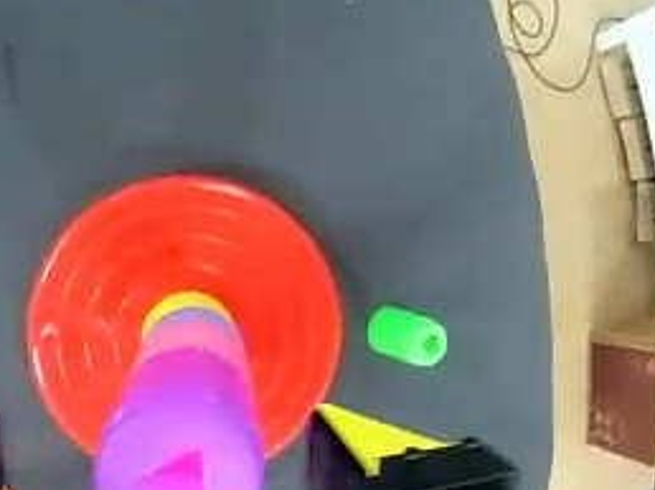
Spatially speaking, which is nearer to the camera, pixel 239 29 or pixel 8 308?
pixel 8 308

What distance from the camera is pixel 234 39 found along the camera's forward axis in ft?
0.983

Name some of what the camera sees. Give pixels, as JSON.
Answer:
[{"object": "purple plastic cylinder", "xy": [181, 483]}]

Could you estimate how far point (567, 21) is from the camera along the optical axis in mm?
1359

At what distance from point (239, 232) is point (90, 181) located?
8.9 cm

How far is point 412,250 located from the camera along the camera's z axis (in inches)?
13.12

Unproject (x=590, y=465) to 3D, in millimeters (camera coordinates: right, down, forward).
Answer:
(850, 653, 1411)

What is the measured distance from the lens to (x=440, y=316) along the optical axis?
0.340m

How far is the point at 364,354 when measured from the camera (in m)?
0.324

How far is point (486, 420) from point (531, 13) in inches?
51.14

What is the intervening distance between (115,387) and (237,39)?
211 mm

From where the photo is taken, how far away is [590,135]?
53.97 inches

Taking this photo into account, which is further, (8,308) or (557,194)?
(557,194)

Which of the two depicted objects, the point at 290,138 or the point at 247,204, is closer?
the point at 247,204

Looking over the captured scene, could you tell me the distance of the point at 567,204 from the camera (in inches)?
52.65

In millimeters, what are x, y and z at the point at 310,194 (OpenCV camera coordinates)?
(-9, -29, 313)

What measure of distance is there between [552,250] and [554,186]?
0.524 feet

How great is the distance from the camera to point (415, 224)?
0.334 meters
